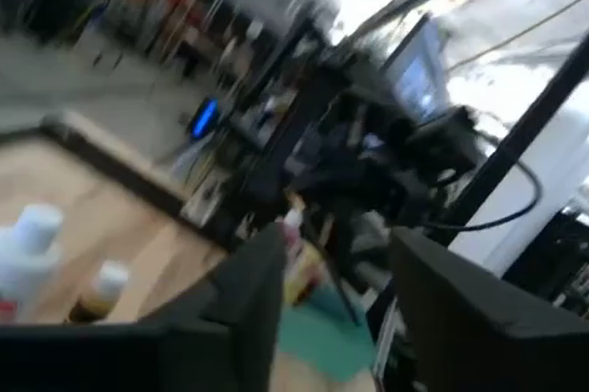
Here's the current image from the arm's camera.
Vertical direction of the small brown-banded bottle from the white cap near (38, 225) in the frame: down
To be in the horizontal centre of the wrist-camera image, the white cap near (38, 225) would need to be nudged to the right.
